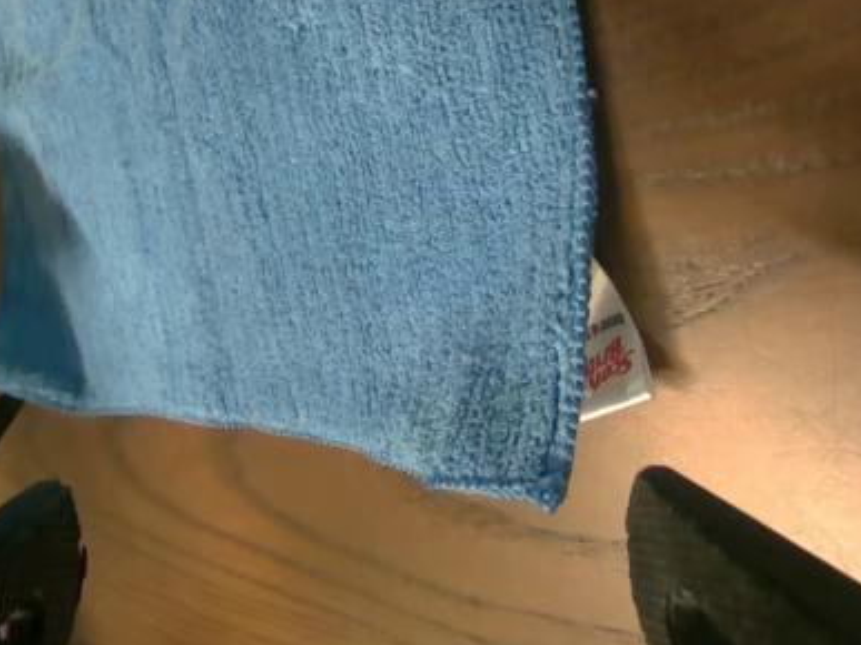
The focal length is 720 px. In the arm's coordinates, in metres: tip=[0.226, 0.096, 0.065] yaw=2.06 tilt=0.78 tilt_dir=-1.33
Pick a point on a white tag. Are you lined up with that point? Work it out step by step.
White tag: pixel (619, 370)
Going straight down, the gripper lands at: (571, 385)
Gap right in the picture ≈ 0.004 m
Gap up in the picture ≈ 0.001 m
Picture right, in the arm's axes = (cos(yaw), sin(yaw)) = (cos(2.06), sin(2.06)) = (-0.470, 0.883)
Picture up, in the arm's axes = (-sin(yaw), cos(yaw)) = (-0.883, -0.470)
Move = gap right · picture right + gap up · picture up = 0.004 · (-0.470, 0.883) + 0.001 · (-0.883, -0.470) = (-0.003, 0.003) m
Target = tip + move = (0.226, 0.096) + (-0.003, 0.003) = (0.223, 0.099) m
Distance to move = √((-0.003)² + 0.003²) = 0.004 m
Lined up (within 0.02 m)? 0.004 < 0.02, so yes
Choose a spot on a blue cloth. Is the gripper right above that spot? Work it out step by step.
Blue cloth: pixel (272, 41)
Going straight down, the gripper lands at: (571, 385)
Gap right in the picture ≈ -0.100 m
Gap up in the picture ≈ 0.067 m
Picture right, in the arm's axes = (cos(yaw), sin(yaw)) = (cos(2.06), sin(2.06)) = (-0.470, 0.883)
Picture up, in the arm's axes = (-sin(yaw), cos(yaw)) = (-0.883, -0.470)
Move = gap right · picture right + gap up · picture up = -0.100 · (-0.470, 0.883) + 0.067 · (-0.883, -0.470) = (-0.012, -0.120) m
Target = tip + move = (0.226, 0.096) + (-0.012, -0.120) = (0.214, -0.024) m
Distance to move = √((-0.012)² + (-0.120)²) = 0.121 m
Lined up (within 0.02 m)? 0.121 ≥ 0.02, so no
